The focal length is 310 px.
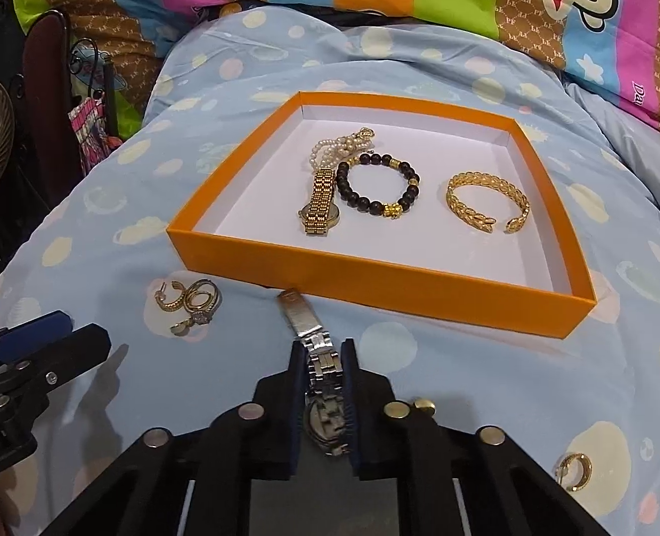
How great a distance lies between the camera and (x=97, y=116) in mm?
371

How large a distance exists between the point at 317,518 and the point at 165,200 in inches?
8.82

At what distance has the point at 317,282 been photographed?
13.7 centimetres

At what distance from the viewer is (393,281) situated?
123 millimetres

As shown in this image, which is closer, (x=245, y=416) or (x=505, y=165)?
(x=245, y=416)

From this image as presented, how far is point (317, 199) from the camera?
187 mm

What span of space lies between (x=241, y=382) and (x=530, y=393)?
12.5 cm

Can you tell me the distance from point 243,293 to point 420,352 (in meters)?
0.088

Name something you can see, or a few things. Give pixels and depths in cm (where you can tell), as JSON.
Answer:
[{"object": "gold watch", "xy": [319, 203], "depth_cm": 18.4}, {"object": "pearl bracelet", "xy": [342, 145]}, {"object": "gold hoop earring", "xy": [573, 472]}, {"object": "dark bead bracelet", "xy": [377, 185]}, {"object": "gold cuff", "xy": [488, 203], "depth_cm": 19.1}, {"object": "orange tray", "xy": [372, 283], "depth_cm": 12.7}]

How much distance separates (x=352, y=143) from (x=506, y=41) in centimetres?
42.5

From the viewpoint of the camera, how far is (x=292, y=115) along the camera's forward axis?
260mm

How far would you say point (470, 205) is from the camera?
0.189m

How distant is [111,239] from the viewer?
0.187m

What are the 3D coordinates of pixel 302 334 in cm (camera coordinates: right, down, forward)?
(-1.1, 2.7, 12.7)

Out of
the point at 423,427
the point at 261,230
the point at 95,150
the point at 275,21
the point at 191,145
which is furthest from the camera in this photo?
the point at 275,21

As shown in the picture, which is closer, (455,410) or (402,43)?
(455,410)

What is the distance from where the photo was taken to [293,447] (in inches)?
2.65

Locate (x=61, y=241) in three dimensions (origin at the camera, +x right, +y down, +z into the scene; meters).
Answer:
(-0.228, -0.025, 0.192)
